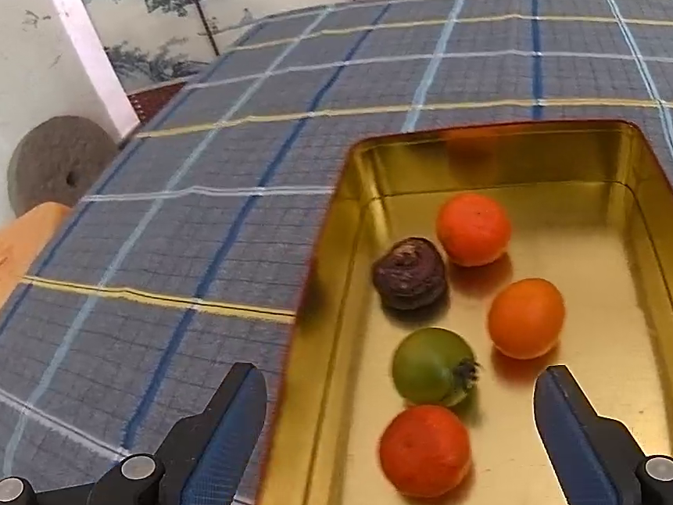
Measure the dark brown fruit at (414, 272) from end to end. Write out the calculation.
Actual size ≈ 3.7 cm
Edges: (378, 290), (443, 259)
Size in pixels = sqrt((443 - 378)^2 + (290 - 259)^2) = 72 px
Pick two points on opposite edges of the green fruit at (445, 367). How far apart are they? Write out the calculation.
Actual size ≈ 3.6 cm
Edges: (391, 364), (477, 369)
Size in pixels = sqrt((477 - 391)^2 + (369 - 364)^2) = 86 px
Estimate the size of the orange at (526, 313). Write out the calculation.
Actual size ≈ 3.6 cm
Edges: (526, 279), (526, 359)
Size in pixels = 359 - 279 = 80 px
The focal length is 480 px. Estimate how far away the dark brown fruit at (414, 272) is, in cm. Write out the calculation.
Distance from the camera = focal length * actual size / size in pixels = 480 * 3.7 / 72 = 24.7 cm
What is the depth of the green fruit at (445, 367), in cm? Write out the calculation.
Distance from the camera = focal length * actual size / size in pixels = 480 * 3.6 / 86 = 20.1 cm
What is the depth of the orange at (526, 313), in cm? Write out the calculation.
Distance from the camera = focal length * actual size / size in pixels = 480 * 3.6 / 80 = 21.6 cm
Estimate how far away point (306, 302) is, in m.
0.207
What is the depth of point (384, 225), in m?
0.302
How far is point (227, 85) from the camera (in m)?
0.534
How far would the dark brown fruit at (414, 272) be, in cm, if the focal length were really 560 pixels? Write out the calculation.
Distance from the camera = focal length * actual size / size in pixels = 560 * 3.7 / 72 = 28.8 cm
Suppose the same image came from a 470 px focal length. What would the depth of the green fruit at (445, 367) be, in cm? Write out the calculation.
Distance from the camera = focal length * actual size / size in pixels = 470 * 3.6 / 86 = 19.7 cm
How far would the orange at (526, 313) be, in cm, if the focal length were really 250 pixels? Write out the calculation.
Distance from the camera = focal length * actual size / size in pixels = 250 * 3.6 / 80 = 11.2 cm
